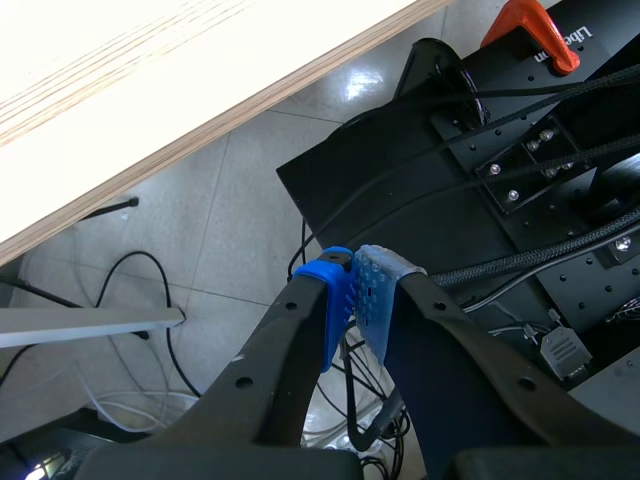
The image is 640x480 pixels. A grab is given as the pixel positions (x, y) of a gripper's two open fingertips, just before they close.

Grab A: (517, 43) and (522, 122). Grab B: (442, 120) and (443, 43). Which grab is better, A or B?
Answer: B

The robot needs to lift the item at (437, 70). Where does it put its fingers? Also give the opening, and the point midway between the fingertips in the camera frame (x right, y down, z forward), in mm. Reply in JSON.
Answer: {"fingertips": [[427, 123], [478, 69]], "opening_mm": 79, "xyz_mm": [132, -155, 400]}

